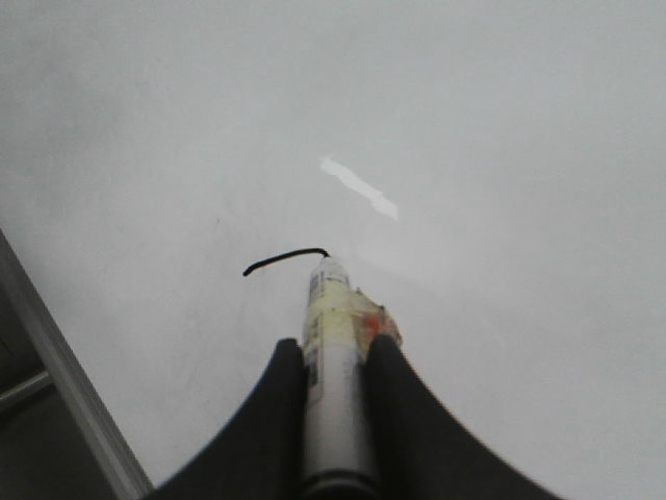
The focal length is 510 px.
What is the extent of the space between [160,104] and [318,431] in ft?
0.766

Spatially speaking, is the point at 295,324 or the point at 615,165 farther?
the point at 295,324

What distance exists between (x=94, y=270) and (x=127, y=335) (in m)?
0.047

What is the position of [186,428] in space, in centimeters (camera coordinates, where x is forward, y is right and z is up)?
(23.5, -6.9, -8.7)

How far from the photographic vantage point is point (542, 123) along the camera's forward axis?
0.551 ft

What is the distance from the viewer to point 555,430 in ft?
0.507

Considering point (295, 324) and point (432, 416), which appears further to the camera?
point (295, 324)

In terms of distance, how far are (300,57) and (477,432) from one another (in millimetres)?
167

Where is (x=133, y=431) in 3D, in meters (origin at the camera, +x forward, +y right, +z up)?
(0.254, -0.100, -0.095)

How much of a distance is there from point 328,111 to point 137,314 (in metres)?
0.142

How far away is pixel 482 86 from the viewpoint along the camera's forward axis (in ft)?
0.591

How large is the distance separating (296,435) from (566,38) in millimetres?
153

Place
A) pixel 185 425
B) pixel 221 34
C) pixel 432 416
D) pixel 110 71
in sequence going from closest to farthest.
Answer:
1. pixel 432 416
2. pixel 185 425
3. pixel 221 34
4. pixel 110 71

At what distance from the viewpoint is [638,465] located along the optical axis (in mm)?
143

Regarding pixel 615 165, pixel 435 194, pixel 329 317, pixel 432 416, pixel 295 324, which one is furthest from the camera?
pixel 295 324

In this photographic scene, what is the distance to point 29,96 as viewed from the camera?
348 millimetres

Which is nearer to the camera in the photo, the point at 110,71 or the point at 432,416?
the point at 432,416

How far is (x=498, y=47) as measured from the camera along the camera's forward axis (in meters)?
0.179

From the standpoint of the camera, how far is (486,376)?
16.7 centimetres

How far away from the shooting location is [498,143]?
17.5 cm

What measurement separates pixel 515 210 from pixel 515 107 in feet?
0.116

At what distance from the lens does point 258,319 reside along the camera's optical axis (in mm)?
220

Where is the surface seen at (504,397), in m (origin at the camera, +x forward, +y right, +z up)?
(0.163, 0.053, -0.050)
